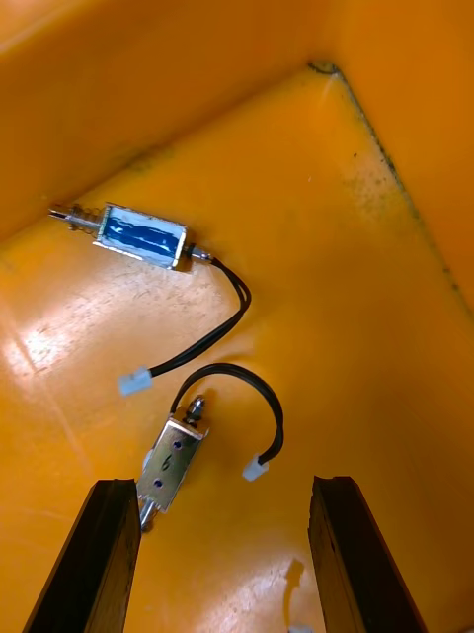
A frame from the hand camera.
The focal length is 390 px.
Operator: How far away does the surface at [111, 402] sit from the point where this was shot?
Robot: Its depth is about 5.8 in.
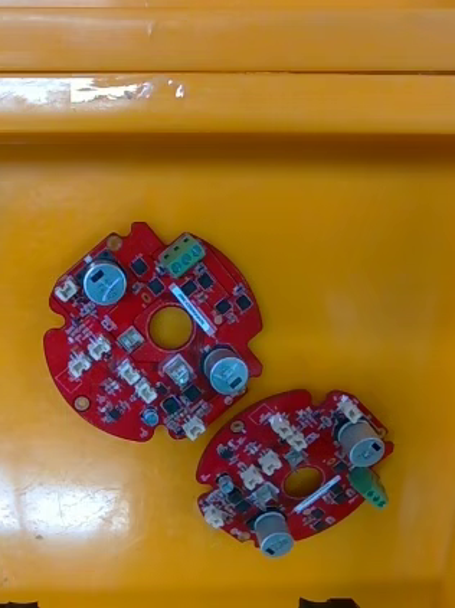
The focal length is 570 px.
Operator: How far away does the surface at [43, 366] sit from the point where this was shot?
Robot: Its depth is about 9.5 in.
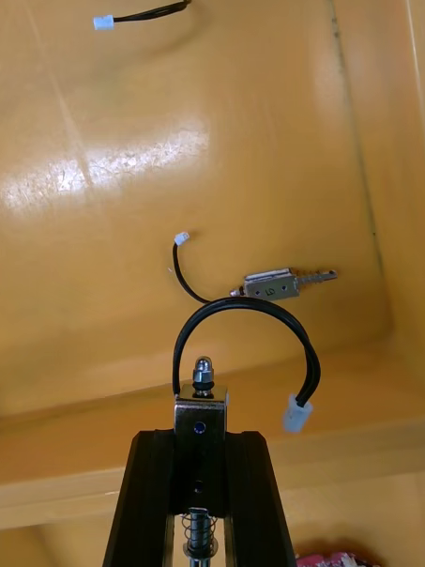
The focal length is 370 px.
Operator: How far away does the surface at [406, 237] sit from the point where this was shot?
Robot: Its depth is about 6.9 in.
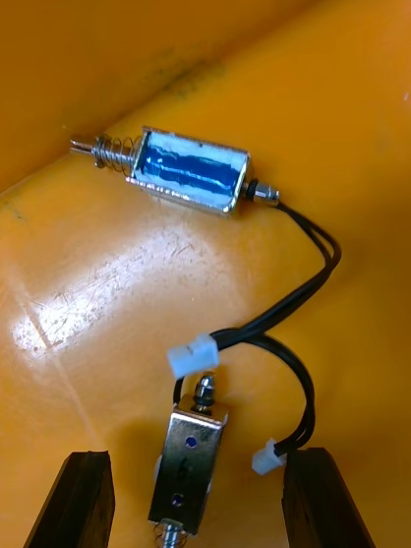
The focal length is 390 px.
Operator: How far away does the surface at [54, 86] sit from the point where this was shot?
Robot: Its depth is about 3.7 in.
